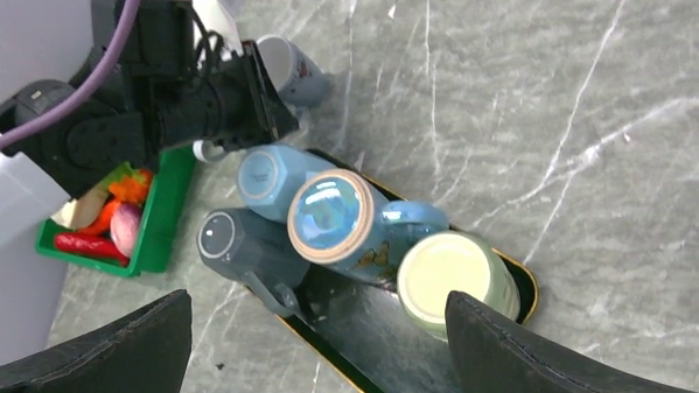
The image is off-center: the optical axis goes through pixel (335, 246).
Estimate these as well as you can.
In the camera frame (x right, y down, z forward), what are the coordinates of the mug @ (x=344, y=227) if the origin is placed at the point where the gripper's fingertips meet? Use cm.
[1.4, -3.3, 22.9]
